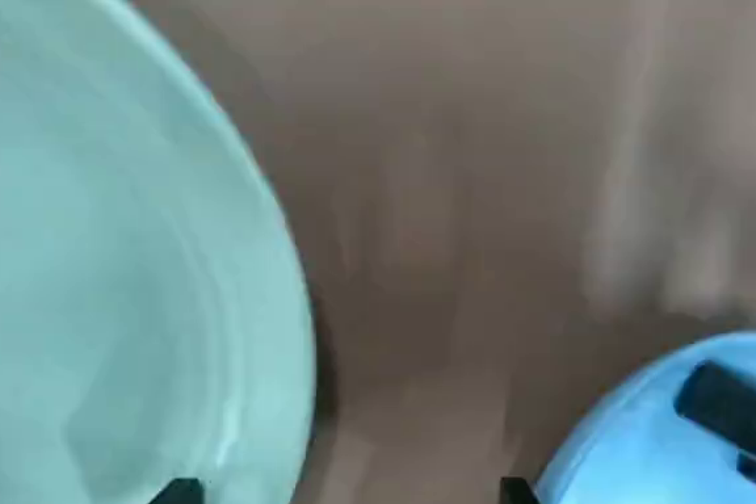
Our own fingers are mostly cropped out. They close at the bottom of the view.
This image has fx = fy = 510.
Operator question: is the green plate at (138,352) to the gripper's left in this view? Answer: yes
